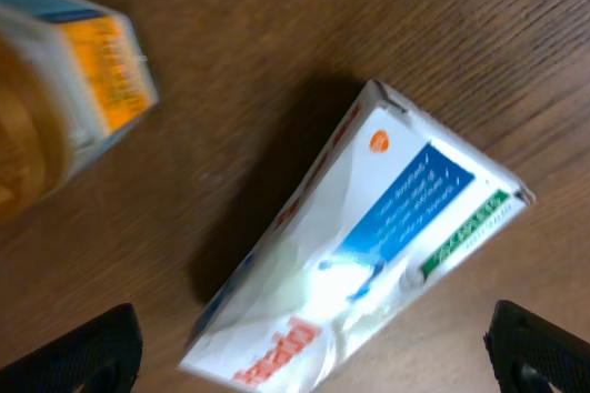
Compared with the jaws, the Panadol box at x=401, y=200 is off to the right.
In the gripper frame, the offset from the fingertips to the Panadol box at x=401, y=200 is 2.1 cm right, 3.2 cm up and 0.8 cm forward.
